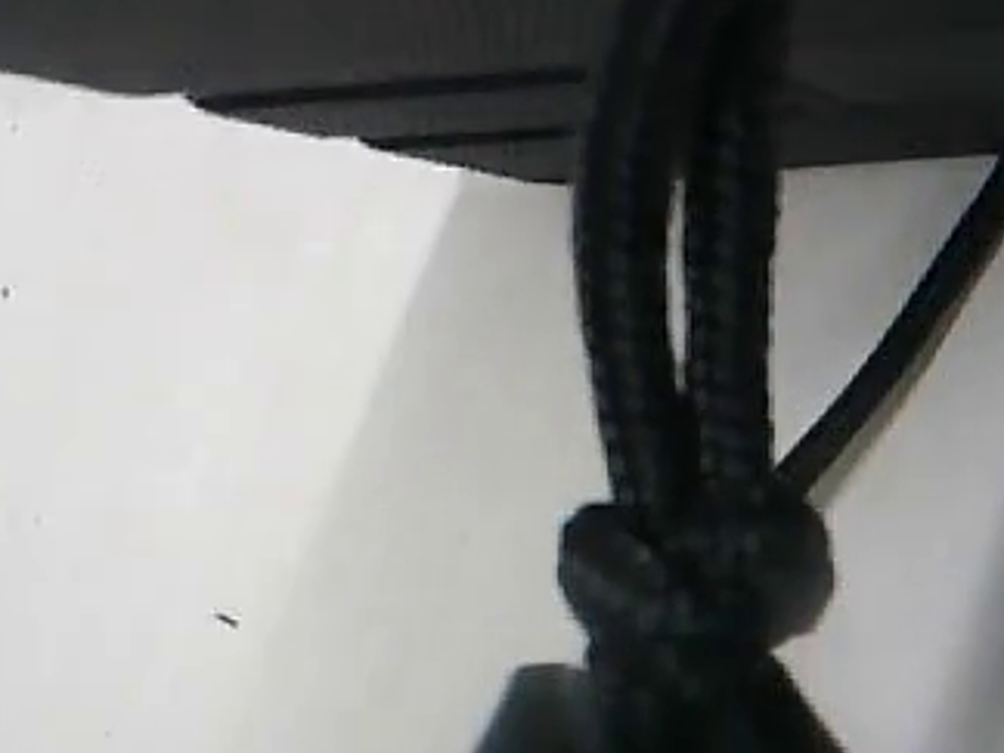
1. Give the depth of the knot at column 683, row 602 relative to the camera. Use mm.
114 millimeters
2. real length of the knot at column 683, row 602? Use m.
0.021 meters
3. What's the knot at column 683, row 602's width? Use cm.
1.3 centimeters
